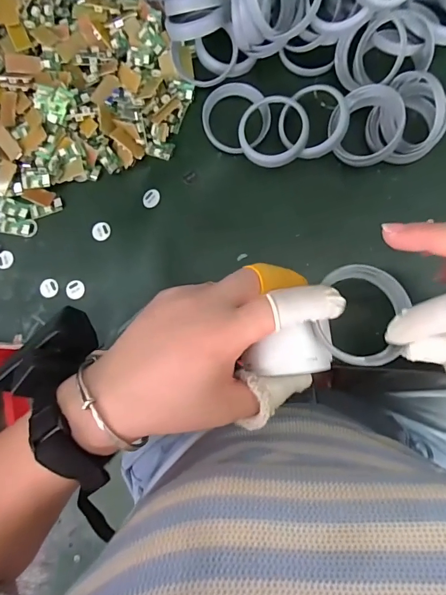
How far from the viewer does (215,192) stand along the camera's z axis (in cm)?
36.0

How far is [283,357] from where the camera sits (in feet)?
0.774

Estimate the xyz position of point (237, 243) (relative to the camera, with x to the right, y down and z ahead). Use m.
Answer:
(0.014, -0.050, 0.367)

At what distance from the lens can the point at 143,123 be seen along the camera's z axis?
1.165ft

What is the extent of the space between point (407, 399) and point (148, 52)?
460 millimetres

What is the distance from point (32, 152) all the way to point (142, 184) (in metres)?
0.111

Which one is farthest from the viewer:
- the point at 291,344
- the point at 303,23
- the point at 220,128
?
the point at 220,128

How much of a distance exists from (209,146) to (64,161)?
0.454 feet

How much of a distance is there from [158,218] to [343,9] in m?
0.235

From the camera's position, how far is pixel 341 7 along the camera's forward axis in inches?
13.06

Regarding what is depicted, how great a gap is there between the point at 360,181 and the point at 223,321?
0.703ft

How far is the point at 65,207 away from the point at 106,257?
0.066 m

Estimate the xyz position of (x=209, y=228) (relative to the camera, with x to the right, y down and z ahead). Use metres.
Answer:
(-0.013, -0.063, 0.365)

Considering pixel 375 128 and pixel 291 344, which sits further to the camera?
pixel 375 128

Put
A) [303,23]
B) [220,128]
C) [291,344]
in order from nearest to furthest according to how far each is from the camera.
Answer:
[291,344] → [303,23] → [220,128]

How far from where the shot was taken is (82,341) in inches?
10.41

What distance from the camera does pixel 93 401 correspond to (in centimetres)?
22.1

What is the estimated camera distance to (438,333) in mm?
209

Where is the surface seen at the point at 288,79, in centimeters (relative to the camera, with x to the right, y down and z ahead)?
(6.3, -20.9, 37.9)

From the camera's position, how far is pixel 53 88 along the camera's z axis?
1.215 ft

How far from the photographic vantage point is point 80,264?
366 millimetres

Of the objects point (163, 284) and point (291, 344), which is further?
point (163, 284)

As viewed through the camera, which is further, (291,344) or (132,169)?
(132,169)
